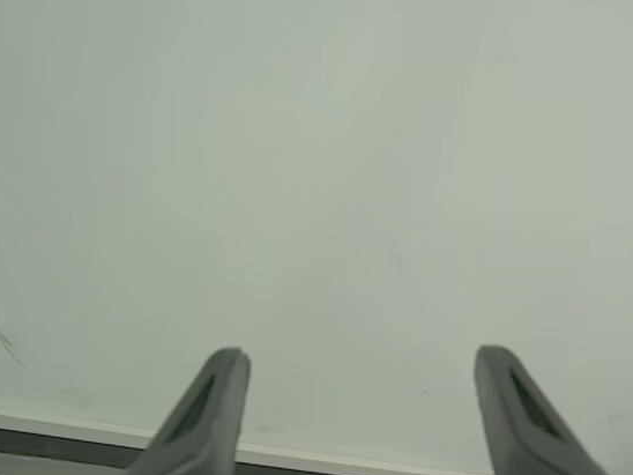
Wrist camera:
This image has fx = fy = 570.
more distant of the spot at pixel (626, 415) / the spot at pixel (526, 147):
the spot at pixel (626, 415)
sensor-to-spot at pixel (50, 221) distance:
0.674 meters
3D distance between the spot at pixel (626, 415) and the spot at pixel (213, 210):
0.629 meters
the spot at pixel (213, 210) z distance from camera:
0.666 meters
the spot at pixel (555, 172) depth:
0.645 meters
